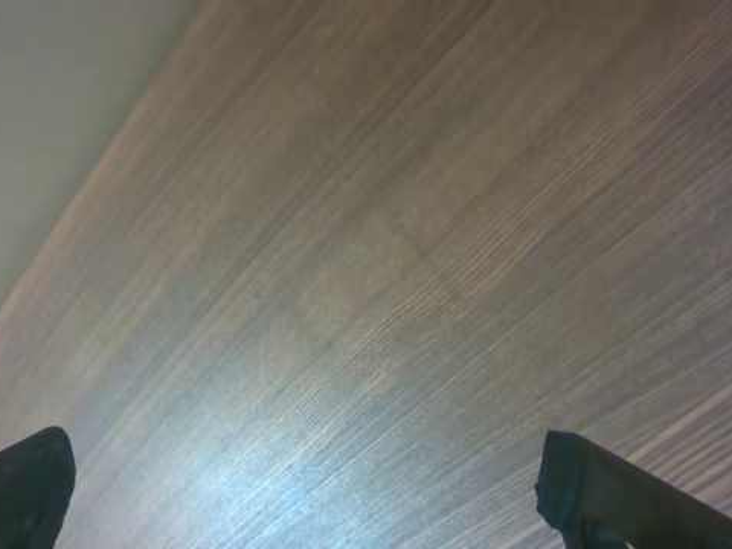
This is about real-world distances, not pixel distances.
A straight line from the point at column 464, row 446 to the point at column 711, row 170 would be 0.21 metres long.
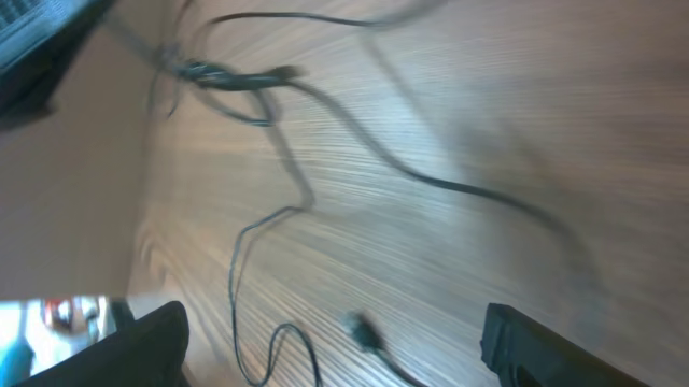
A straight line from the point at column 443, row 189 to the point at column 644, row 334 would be 0.11 metres long.
